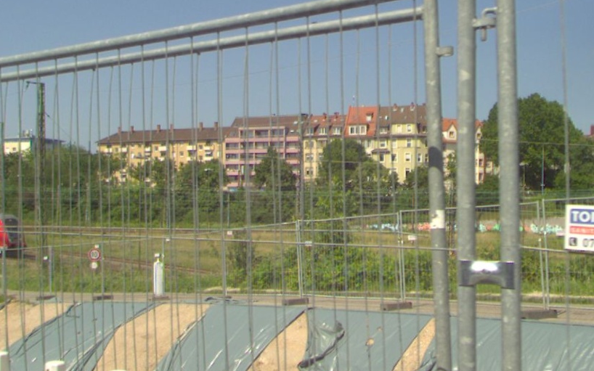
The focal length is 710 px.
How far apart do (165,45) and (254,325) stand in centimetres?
1472

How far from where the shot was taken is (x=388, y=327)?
1348cm

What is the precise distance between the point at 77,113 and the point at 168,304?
735 inches

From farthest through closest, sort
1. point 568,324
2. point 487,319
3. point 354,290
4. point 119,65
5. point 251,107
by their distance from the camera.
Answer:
1. point 354,290
2. point 487,319
3. point 568,324
4. point 119,65
5. point 251,107

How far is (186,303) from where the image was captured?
1970cm

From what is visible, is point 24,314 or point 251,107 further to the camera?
point 24,314

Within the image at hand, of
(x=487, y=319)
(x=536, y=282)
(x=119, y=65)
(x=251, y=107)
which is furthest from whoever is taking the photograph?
(x=536, y=282)

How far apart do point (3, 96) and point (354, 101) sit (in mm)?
1390

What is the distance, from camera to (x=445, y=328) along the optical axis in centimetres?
1246

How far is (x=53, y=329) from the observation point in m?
22.0

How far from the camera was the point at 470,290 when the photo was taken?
1945 cm

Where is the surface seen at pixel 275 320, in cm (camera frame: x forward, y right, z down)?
(1597, -47, 292)

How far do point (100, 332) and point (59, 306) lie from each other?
415 cm

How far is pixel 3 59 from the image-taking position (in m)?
2.52

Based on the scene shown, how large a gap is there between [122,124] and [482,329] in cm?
1074

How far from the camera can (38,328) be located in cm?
2245

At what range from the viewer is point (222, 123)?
228 cm

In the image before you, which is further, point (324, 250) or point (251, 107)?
point (324, 250)

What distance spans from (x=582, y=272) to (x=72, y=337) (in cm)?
1429

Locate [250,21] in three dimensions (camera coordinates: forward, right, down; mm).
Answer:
(1916, -125, -423)

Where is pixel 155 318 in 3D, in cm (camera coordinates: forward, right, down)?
(1974, -393, 355)

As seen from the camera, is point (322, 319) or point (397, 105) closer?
point (397, 105)

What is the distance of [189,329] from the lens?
17891 millimetres
